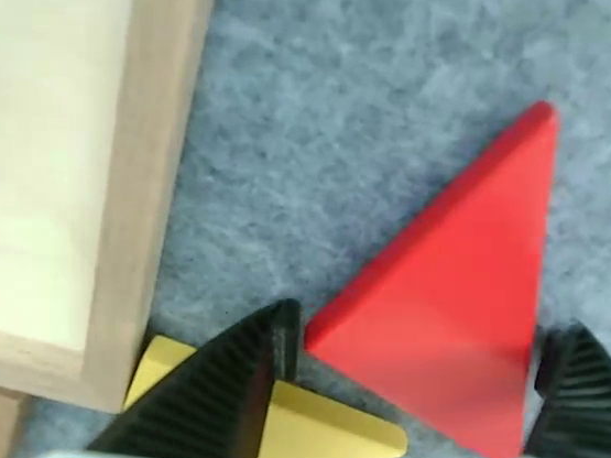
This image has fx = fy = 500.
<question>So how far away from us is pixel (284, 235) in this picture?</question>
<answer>10.5 centimeters</answer>
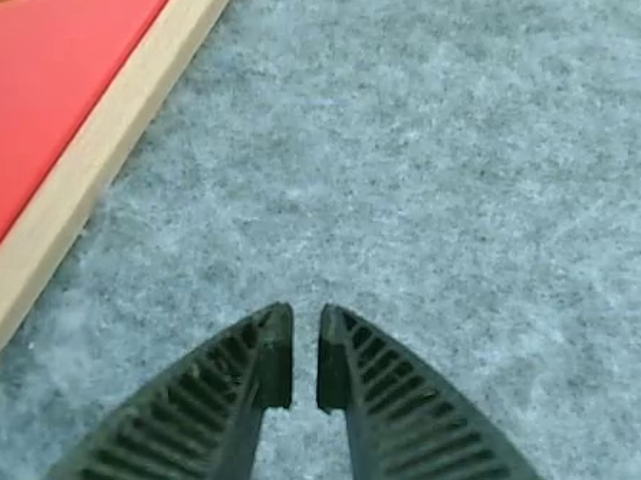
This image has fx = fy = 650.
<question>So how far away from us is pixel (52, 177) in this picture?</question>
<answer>14.8 centimeters</answer>
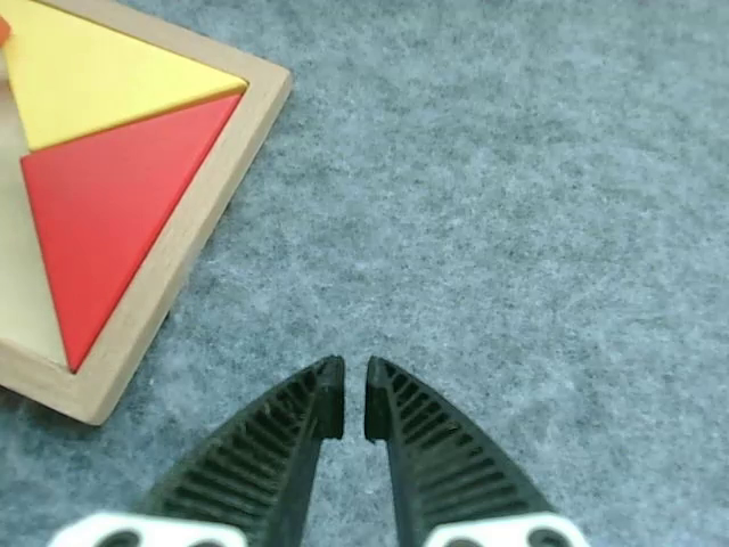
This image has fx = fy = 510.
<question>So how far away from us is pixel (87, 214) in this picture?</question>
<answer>14.8 centimeters</answer>
